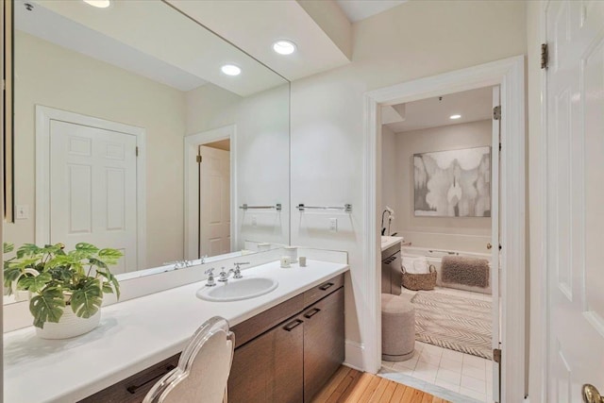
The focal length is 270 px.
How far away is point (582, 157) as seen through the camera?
769 mm

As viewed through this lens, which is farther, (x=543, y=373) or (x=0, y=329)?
(x=543, y=373)

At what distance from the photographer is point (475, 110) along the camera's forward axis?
385cm

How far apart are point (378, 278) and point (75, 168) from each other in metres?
2.01

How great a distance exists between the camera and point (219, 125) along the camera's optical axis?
2.06 meters

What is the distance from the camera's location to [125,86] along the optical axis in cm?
147

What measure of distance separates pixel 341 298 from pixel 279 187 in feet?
3.62

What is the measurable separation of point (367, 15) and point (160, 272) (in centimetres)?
232

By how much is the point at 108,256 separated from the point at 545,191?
1874mm

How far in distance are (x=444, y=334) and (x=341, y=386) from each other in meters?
1.33

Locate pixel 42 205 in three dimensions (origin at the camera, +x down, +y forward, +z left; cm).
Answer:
(2, 119, 115)

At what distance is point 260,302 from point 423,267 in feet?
11.0

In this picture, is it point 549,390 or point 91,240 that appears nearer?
point 549,390

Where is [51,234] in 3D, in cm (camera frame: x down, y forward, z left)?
(15, 121, 113)

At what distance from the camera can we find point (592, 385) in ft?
2.14

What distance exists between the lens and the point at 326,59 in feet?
6.93

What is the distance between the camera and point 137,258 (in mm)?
1507

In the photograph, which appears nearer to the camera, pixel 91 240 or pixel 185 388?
pixel 185 388

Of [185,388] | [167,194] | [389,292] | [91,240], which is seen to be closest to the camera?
[185,388]

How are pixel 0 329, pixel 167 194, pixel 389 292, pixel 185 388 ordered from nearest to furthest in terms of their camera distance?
pixel 0 329
pixel 185 388
pixel 167 194
pixel 389 292

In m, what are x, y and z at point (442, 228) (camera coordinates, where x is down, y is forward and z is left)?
(0.47, 4.61, -2.40)

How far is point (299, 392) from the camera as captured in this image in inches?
63.1

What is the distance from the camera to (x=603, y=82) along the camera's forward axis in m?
0.65
